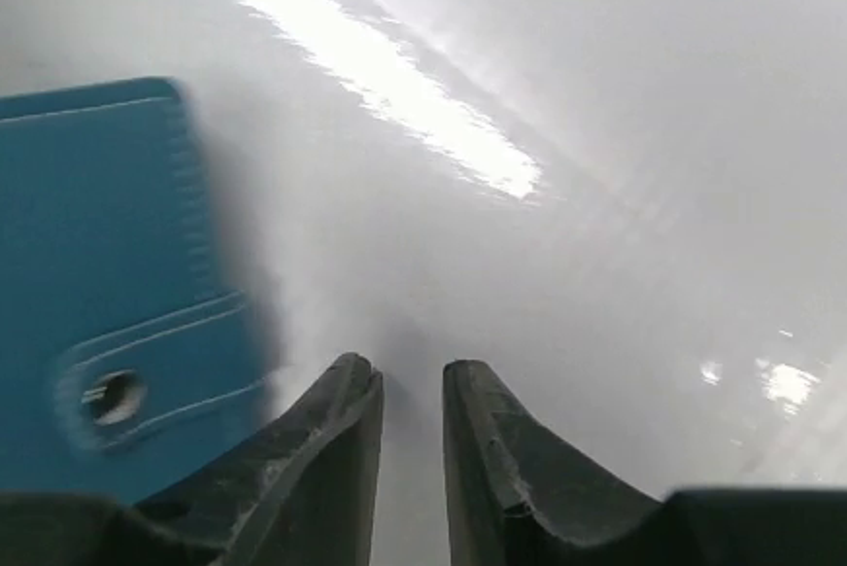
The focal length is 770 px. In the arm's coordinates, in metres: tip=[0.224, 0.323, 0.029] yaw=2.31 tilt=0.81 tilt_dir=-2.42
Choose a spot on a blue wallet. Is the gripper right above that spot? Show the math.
Blue wallet: at (41, 329)
Where the gripper would land: (409, 361)
Error right in the image ≈ -0.061 m
Error up in the image ≈ 0.012 m
Image right, in the arm's axes = (cos(yaw), sin(yaw)) = (cos(2.31), sin(2.31)) = (-0.674, 0.739)
Image up, in the arm's axes = (-sin(yaw), cos(yaw)) = (-0.739, -0.674)
Move = error right * image right + error up * image up = -0.061 * (-0.674, 0.739) + 0.012 * (-0.739, -0.674) = (0.032, -0.053) m
Target = tip + move = (0.224, 0.323) + (0.032, -0.053) = (0.256, 0.270) m
Length of the move = sqrt(0.032^2 + (-0.053)^2) = 0.062 m
Lined up (within 0.02 m)? 0.062 >= 0.02, so no
